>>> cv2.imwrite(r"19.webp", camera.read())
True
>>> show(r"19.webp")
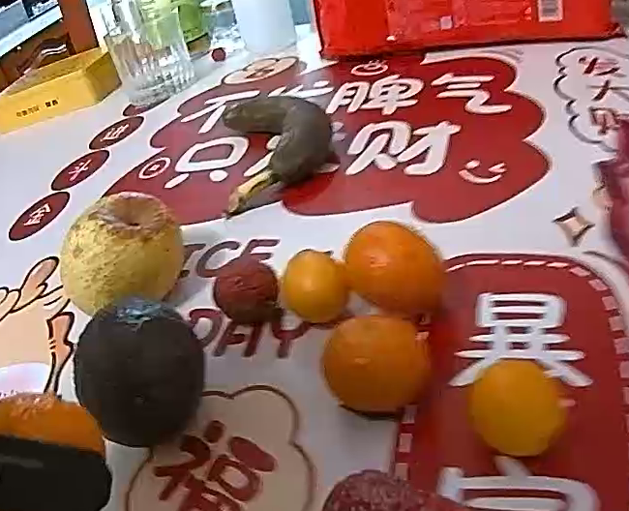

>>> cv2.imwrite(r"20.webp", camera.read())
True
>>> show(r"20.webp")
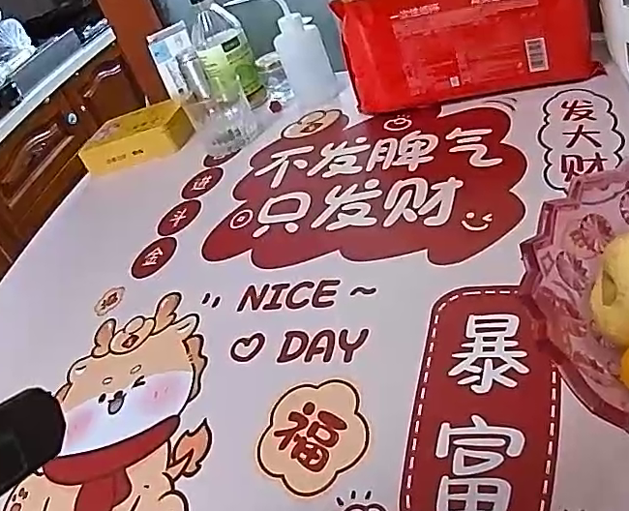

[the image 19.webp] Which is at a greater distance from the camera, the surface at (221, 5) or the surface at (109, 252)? The surface at (221, 5).
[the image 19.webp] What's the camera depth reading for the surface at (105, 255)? 27.8 cm.
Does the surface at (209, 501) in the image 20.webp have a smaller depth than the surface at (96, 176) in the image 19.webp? Yep.
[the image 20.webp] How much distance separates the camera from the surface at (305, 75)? 77.9 cm.
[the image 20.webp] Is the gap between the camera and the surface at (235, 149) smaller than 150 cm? Yep.
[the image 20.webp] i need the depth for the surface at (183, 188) 74.8 cm.
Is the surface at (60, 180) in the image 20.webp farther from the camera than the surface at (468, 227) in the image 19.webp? Yep.
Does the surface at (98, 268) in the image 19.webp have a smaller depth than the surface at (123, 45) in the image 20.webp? Yep.
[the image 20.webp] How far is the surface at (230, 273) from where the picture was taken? 56.4 cm.
